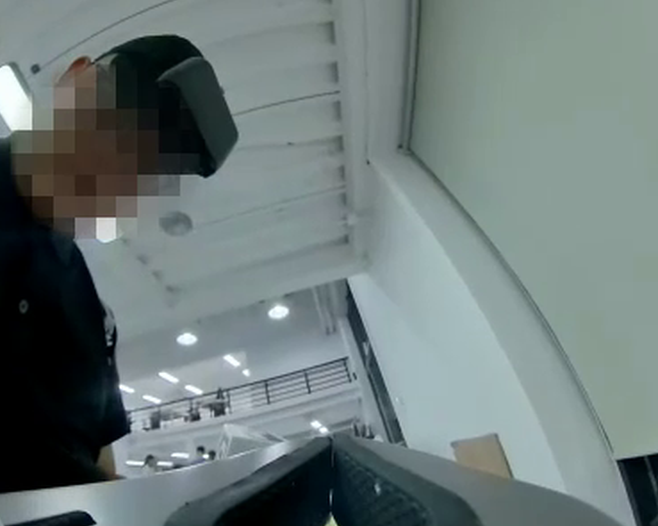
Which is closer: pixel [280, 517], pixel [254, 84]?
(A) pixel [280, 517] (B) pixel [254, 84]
(A) pixel [280, 517]
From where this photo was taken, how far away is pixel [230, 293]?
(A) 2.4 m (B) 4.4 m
(A) 2.4 m
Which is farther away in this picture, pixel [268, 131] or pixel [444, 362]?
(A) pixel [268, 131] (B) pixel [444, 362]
(A) pixel [268, 131]
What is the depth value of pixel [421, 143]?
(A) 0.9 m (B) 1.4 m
(B) 1.4 m
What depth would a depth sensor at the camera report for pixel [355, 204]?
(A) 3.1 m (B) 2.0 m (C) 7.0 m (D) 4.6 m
(B) 2.0 m
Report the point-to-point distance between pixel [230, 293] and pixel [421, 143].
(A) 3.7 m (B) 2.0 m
(B) 2.0 m
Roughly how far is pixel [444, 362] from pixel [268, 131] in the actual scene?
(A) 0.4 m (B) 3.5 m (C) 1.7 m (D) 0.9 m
(C) 1.7 m
